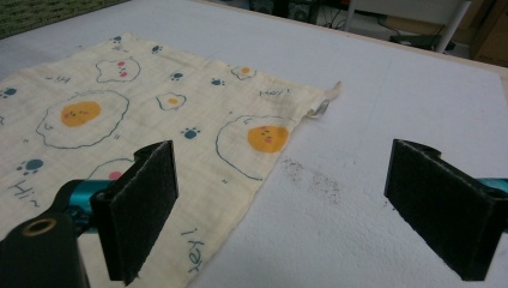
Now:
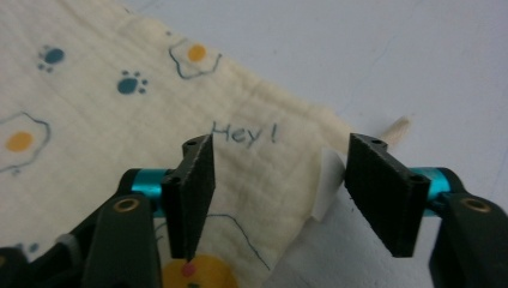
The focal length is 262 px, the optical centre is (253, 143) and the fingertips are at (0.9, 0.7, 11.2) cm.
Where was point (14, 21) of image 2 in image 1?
[153, 66]
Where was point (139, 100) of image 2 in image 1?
[223, 87]
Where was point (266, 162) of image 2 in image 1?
[287, 98]
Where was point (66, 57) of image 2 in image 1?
[183, 75]
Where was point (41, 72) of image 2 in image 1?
[173, 81]
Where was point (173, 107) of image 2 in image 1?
[239, 88]
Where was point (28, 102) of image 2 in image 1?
[171, 89]
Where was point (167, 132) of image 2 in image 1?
[239, 95]
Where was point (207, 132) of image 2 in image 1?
[258, 94]
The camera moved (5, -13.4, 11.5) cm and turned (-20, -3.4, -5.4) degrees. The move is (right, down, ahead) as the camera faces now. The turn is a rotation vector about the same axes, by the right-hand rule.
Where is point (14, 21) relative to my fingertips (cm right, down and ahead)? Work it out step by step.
Same point in image 1: (153, 66)
Lens distortion: small
Corrected for the turn = (153, 66) rotated by (20, 3.4, 5.4) degrees = (167, -57)
Disparity in x = 167 - 14 = 153 px
Pixels from centre = 167 - 253 = -86 px
Depth = (focal length * move right - pixels from centre * move ahead) / disparity = (262 * 5 - (-86) * 11.5) / 153 = (1310 - (-989)) / 153 = 2299 / 153 = 15.0 cm
Right of the camera ~ -13.8 cm
Down from the camera ~ -7.1 cm
Offset = (right, down, depth) - fingertips = (-13.8, -7.1, 15.0) - (0.9, 0.7, 11.2) = (-14.7, -7.8, 3.8) cm
Between the fingers? no
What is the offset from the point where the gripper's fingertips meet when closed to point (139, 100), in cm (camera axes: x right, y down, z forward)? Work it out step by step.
Same point in image 1: (223, 87)
Lens distortion: small
Corrected for the turn = (223, 87) rotated by (20, 3.4, 5.4) degrees = (246, -23)
Disparity in y = -23 - 100 = -123 px
Pixels from centre = -23 - 143 = -166 px
Depth = (focal length * move down - pixels from centre * move ahead) / disparity = (262 * (-13.4) - (-166) * 11.5) / (-123) = (-3510.8 - (-1909)) / (-123) = -1601.8 / (-123) = 13.0 cm
Right of the camera = (x - centre x) * depth / focal length = (139 - 253) * 13.0 / 262 = -5.7 cm
Down from the camera = (y - centre y) * depth / focal length = (100 - 143) * 13.0 / 262 = -2.1 cm
Offset = (right, down, depth) - fingertips = (-5.7, -2.1, 13.0) - (0.9, 0.7, 11.2) = (-6.6, -2.8, 1.8) cm
Between the fingers? no
